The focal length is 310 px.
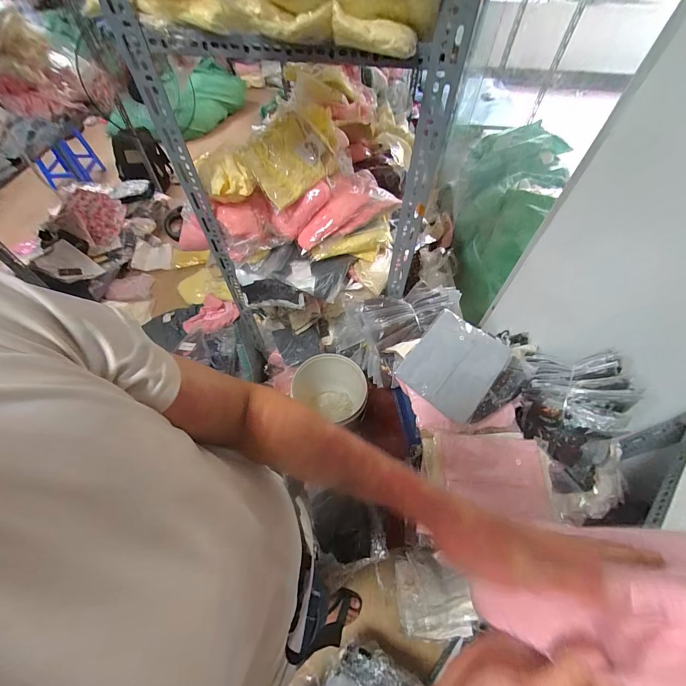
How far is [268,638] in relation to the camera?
29.6 centimetres

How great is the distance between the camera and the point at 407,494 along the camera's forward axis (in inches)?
11.13

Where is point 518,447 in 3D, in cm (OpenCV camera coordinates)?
(43.6, 26.0, 78.2)

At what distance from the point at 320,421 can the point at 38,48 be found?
7.480ft

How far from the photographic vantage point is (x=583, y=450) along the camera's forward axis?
3.030ft

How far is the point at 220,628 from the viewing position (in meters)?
0.222

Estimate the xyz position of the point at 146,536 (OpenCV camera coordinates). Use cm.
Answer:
(-12.8, 12.6, 20.4)

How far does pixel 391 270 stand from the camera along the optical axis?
979 mm

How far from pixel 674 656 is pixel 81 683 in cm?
32.9

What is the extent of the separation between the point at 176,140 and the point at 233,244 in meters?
0.268

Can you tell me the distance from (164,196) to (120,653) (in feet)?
8.575

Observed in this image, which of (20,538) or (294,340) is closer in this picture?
(20,538)

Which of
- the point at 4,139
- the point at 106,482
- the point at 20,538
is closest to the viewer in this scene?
the point at 20,538

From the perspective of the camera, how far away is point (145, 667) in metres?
0.171

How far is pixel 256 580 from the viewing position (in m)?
0.275

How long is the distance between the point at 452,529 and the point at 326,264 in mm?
860

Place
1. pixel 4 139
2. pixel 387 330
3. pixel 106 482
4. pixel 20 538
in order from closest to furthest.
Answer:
pixel 20 538, pixel 106 482, pixel 387 330, pixel 4 139

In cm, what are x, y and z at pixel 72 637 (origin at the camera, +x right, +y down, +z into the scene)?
(-13.2, 14.3, 15.3)

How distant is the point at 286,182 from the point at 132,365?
792 mm

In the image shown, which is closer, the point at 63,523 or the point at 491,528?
the point at 63,523

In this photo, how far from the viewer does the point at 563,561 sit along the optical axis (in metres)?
0.224

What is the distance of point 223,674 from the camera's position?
0.208 m

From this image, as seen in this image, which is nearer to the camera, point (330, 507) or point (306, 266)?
point (306, 266)
